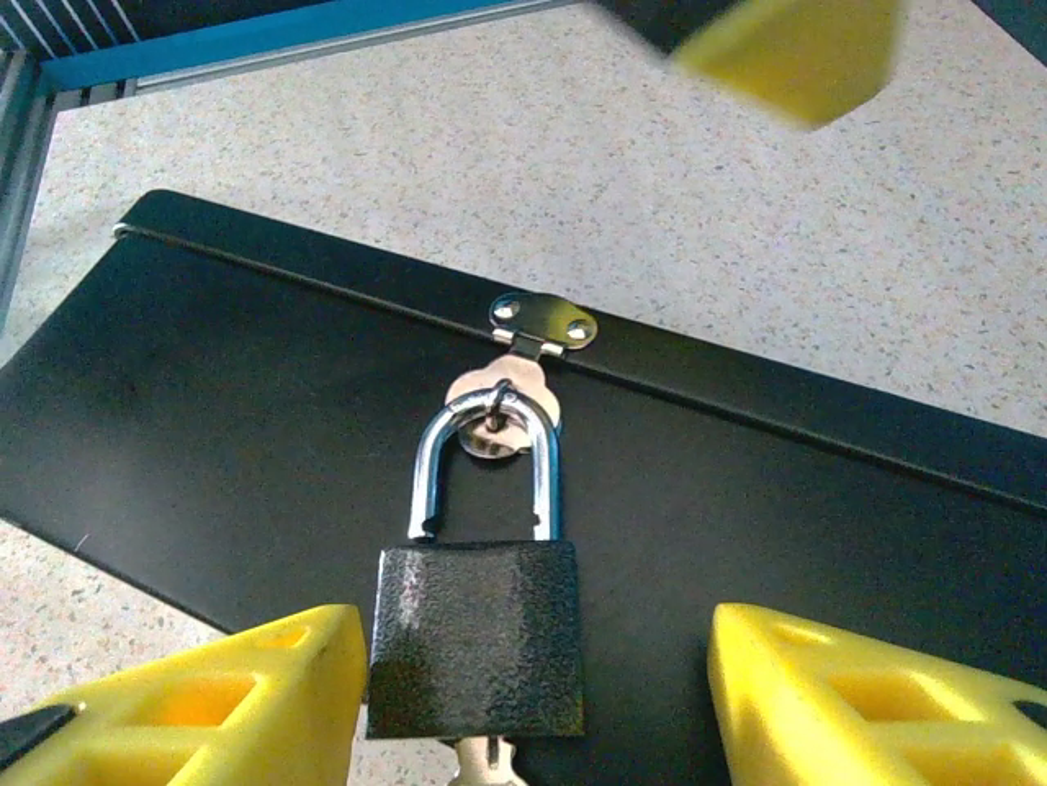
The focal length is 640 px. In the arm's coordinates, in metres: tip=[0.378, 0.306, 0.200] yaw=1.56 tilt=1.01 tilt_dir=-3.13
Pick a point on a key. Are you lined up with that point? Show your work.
Key: at (485, 760)
Spot straight below the gripper: (535, 638)
Gap right in the image ≈ -0.008 m
Gap up in the image ≈ -0.015 m
Image right, in the arm's axes = (cos(yaw), sin(yaw)) = (cos(1.56), sin(1.56)) = (0.011, 1.000)
Image up, in the arm's axes = (-sin(yaw), cos(yaw)) = (-1.000, 0.011)
Move = gap right * image right + gap up * image up = -0.008 * (0.011, 1.000) + (-0.015) * (-1.000, 0.011) = (0.015, -0.008) m
New position = tip + move = (0.378, 0.306) + (0.015, -0.008) = (0.393, 0.298) m
Distance to move = sqrt(0.015^2 + (-0.008)^2) = 0.017 m
Lined up (within 0.02 m)? 0.017 < 0.02, so yes
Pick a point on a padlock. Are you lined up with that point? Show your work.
Padlock: at (475, 637)
Spot straight below the gripper: (535, 638)
Gap right in the image ≈ -0.009 m
Gap up in the image ≈ 0.000 m
Image right, in the arm's axes = (cos(yaw), sin(yaw)) = (cos(1.56), sin(1.56)) = (0.011, 1.000)
Image up, in the arm's axes = (-sin(yaw), cos(yaw)) = (-1.000, 0.011)
Move = gap right * image right + gap up * image up = -0.009 * (0.011, 1.000) + 0.000 * (-1.000, 0.011) = (0.000, -0.009) m
New position = tip + move = (0.378, 0.306) + (0.000, -0.009) = (0.378, 0.297) m
Distance to move = sqrt(0.000^2 + (-0.009)^2) = 0.009 m
Lined up (within 0.02 m)? 0.009 < 0.02, so yes
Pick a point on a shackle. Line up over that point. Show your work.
Shackle: at (545, 475)
Spot straight below the gripper: (535, 638)
Gap right in the image ≈ 0.002 m
Gap up in the image ≈ 0.028 m
Image right, in the arm's axes = (cos(yaw), sin(yaw)) = (cos(1.56), sin(1.56)) = (0.011, 1.000)
Image up, in the arm's axes = (-sin(yaw), cos(yaw)) = (-1.000, 0.011)
Move = gap right * image right + gap up * image up = 0.002 * (0.011, 1.000) + 0.028 * (-1.000, 0.011) = (-0.028, 0.002) m
New position = tip + move = (0.378, 0.306) + (-0.028, 0.002) = (0.350, 0.308) m
Distance to move = sqrt((-0.028)^2 + 0.002^2) = 0.028 m
Lined up before moving (within 0.02 m)? 0.028 >= 0.02, so no
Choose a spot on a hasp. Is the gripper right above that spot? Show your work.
Hasp: at (543, 325)
Spot straight below the gripper: (535, 638)
Gap right in the image ≈ 0.002 m
Gap up in the image ≈ 0.063 m
Image right, in the arm's axes = (cos(yaw), sin(yaw)) = (cos(1.56), sin(1.56)) = (0.011, 1.000)
Image up, in the arm's axes = (-sin(yaw), cos(yaw)) = (-1.000, 0.011)
Move = gap right * image right + gap up * image up = 0.002 * (0.011, 1.000) + 0.063 * (-1.000, 0.011) = (-0.063, 0.003) m
New position = tip + move = (0.378, 0.306) + (-0.063, 0.003) = (0.315, 0.309) m
Distance to move = sqrt((-0.063)^2 + 0.003^2) = 0.063 m
Lined up (within 0.02 m)? 0.063 >= 0.02, so no
